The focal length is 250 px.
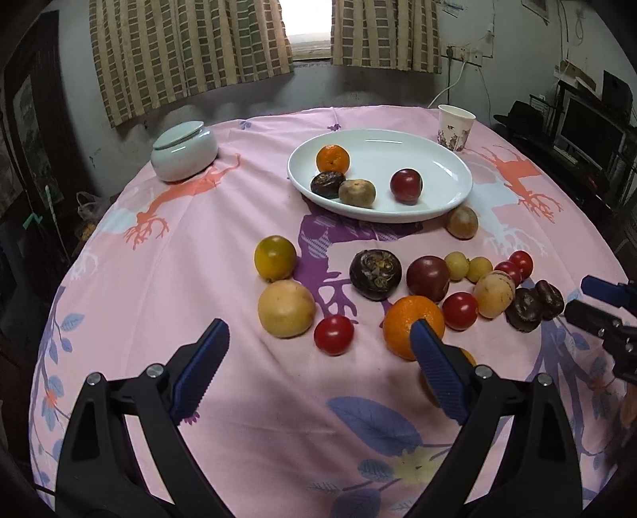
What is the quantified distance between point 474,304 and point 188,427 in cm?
24.2

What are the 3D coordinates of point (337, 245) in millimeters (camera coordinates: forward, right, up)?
(245, 19, 7)

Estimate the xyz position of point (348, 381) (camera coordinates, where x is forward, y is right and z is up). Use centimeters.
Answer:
(15.8, 2.2, -9.3)

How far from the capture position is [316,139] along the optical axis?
37.1cm

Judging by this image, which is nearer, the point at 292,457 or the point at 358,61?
the point at 292,457

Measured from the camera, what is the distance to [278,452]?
123 millimetres

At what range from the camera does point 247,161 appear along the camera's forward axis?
1.270 feet

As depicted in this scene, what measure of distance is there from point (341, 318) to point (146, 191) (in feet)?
1.416

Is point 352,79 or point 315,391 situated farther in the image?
point 352,79

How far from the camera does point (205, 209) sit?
310 millimetres

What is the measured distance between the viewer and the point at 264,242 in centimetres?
21.5

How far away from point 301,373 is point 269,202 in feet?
0.704

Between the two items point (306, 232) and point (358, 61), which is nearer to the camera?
point (306, 232)

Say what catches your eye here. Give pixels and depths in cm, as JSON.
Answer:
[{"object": "red plum", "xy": [405, 185], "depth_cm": 25.8}, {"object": "lidded white jar", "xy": [183, 150], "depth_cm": 35.3}, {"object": "white oval plate", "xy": [450, 175], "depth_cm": 31.1}, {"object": "orange mandarin", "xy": [332, 159], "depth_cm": 32.3}, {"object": "paper cup", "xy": [456, 126], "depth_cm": 33.1}]

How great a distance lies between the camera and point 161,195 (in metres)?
0.358

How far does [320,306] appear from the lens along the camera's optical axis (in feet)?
0.661

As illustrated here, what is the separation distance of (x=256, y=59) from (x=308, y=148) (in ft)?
2.271

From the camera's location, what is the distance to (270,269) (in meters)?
0.209
